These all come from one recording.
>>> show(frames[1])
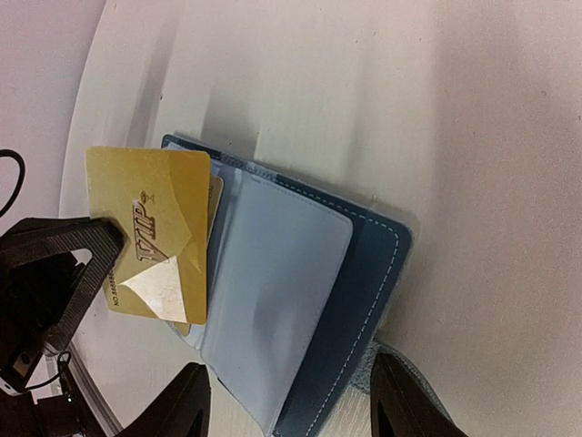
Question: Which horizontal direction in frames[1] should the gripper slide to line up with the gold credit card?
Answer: left

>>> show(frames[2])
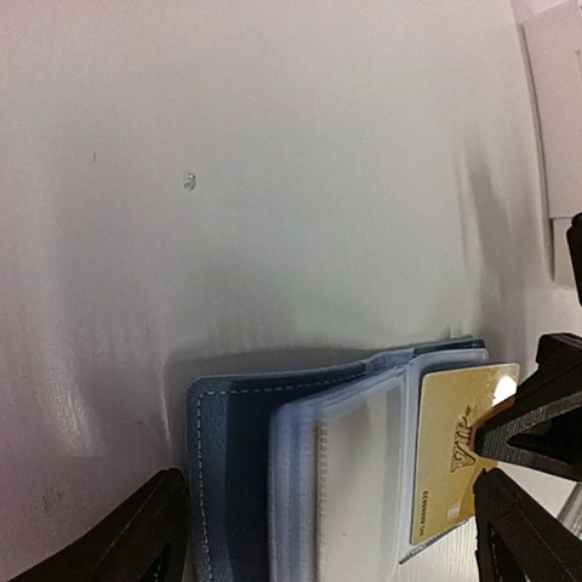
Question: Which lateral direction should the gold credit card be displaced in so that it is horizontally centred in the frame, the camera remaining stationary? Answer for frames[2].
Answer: left

